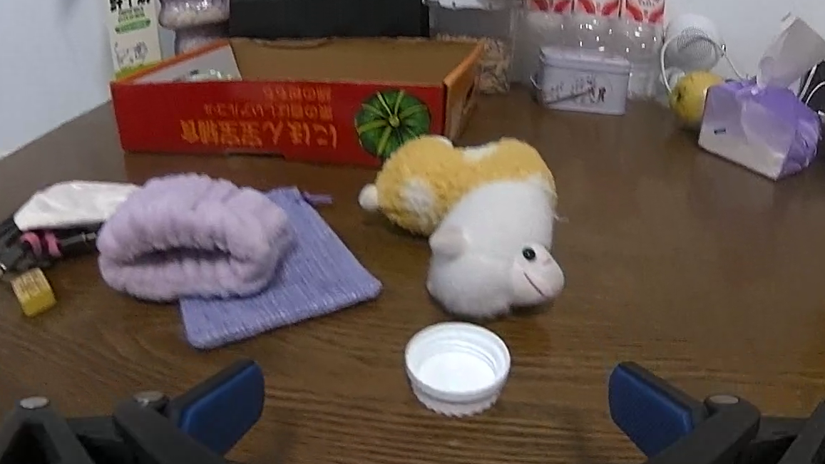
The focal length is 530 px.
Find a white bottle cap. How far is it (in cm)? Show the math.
Pixel: (457, 364)
Opposite edges: (405, 369), (510, 369)
Size in the image = 510 - 405 = 105 px
Real size ≈ 4.1 cm
Distance = focal length * real size / size in the image = 530 * 4.1 / 105 = 20.7 cm
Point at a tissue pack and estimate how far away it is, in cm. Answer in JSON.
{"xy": [756, 128], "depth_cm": 44.3}
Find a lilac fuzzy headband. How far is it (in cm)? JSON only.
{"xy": [195, 250], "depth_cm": 25.1}
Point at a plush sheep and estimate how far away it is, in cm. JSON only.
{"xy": [478, 225], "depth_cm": 24.7}
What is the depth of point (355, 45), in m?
0.597
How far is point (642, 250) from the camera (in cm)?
32.1
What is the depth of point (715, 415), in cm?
8.1
